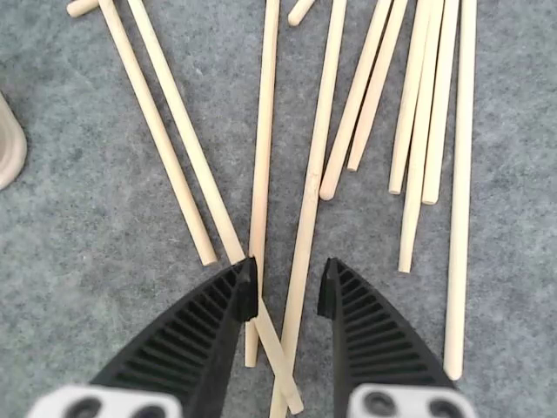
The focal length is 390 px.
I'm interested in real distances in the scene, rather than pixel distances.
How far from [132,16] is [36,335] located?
138 millimetres

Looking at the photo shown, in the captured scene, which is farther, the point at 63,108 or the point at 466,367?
the point at 63,108

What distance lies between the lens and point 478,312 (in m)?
0.141

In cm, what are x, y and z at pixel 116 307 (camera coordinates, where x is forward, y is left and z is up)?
(14.8, 6.4, -3.7)

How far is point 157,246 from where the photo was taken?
15.2 centimetres

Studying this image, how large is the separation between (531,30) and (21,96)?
0.219 metres

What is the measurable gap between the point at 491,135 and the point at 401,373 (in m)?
0.110

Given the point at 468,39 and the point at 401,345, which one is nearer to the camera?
the point at 401,345

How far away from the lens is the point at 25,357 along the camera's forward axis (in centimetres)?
14.6

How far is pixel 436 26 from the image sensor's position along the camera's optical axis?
161 millimetres

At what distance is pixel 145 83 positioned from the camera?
0.163 meters

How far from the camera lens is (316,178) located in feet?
0.493

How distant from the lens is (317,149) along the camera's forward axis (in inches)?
6.01

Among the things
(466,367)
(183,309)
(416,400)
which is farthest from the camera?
(466,367)

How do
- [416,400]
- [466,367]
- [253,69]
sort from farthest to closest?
[253,69] > [466,367] > [416,400]

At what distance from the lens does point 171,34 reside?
171 millimetres

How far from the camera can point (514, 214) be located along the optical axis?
14.8cm

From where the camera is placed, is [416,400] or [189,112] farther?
[189,112]

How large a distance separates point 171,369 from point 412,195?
103 mm

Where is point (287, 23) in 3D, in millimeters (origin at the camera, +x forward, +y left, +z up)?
(170, 0, 80)

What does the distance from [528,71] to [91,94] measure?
0.182 m

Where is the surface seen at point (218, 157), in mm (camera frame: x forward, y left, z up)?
(158, 28, 21)

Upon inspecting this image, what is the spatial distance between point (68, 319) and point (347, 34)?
0.159 m
